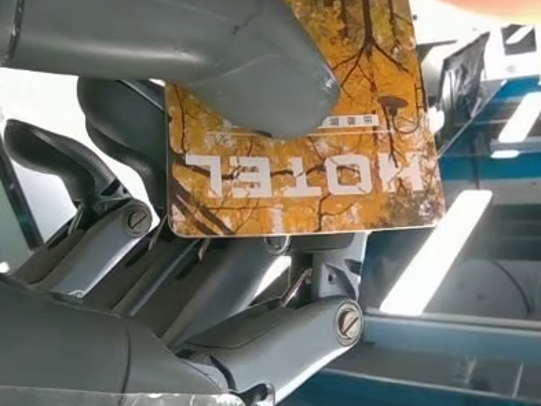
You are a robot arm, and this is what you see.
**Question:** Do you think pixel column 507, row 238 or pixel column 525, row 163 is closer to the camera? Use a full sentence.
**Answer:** The nearer to the camera, of pixel column 507, row 238 and pixel column 525, row 163, is pixel column 507, row 238.

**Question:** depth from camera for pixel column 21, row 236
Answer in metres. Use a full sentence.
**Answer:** From where the picture was taken, pixel column 21, row 236 is about 3.36 meters away.

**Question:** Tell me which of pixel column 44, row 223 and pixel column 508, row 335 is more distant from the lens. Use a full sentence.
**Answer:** Checking pixel column 44, row 223 against pixel column 508, row 335, the farther from the camera turns out to be pixel column 44, row 223.

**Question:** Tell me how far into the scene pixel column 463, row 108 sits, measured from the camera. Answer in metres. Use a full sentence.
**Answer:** From the viewpoint of this photo, pixel column 463, row 108 is 4.58 meters away.

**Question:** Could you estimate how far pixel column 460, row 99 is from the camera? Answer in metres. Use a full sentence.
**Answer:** The z-distance from the camera to pixel column 460, row 99 is 4.49 meters.

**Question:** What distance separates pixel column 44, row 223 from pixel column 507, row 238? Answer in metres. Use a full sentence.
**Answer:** The distance from pixel column 44, row 223 to pixel column 507, row 238 is 2.47 meters.

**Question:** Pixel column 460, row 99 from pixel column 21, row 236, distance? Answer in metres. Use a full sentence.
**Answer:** The direct distance between pixel column 460, row 99 and pixel column 21, row 236 works out to 3.21 meters.

